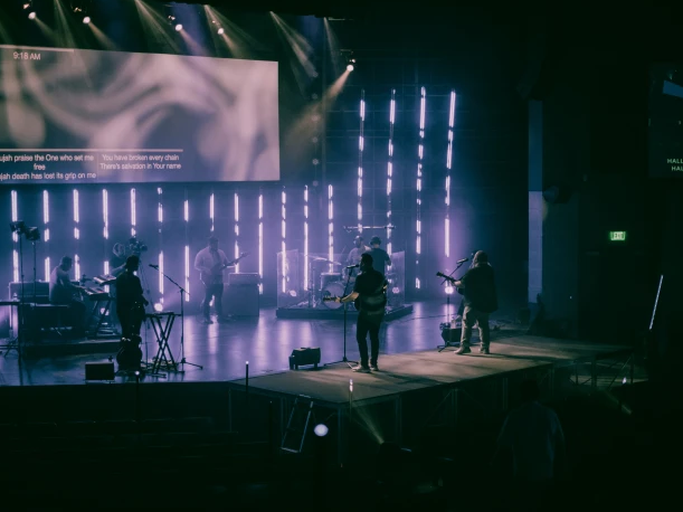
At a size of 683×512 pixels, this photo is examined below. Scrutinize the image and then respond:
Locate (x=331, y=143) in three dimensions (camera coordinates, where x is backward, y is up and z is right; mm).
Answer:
(-18684, 2427, -220)

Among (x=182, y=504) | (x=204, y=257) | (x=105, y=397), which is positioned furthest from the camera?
(x=204, y=257)

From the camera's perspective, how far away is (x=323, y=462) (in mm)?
6208

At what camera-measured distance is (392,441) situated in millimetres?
9949

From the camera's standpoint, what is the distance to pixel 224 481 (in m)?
7.23

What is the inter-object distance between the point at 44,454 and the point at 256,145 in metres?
9.55

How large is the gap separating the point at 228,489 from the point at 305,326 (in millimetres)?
8085

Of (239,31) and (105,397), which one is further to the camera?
(239,31)

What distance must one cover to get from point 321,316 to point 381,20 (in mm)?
6603

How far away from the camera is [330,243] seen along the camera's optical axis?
18479mm

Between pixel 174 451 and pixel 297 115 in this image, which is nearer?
pixel 174 451

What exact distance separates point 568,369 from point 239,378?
528 cm

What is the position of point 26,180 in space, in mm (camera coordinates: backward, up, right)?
(-14606, 1296, -5408)

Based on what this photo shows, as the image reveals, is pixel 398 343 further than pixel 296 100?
No

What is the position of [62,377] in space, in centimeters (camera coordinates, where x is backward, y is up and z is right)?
(-1060, -151, -348)

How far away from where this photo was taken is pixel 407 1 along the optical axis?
10790 mm

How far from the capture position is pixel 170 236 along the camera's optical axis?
17244 mm

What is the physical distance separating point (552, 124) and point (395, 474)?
8.53 m

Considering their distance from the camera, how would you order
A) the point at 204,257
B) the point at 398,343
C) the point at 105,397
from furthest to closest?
the point at 204,257
the point at 398,343
the point at 105,397

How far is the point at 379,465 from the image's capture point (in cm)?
733

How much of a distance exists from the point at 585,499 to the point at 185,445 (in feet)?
12.2

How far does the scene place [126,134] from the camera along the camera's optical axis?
598 inches

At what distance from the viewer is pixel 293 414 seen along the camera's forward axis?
986cm
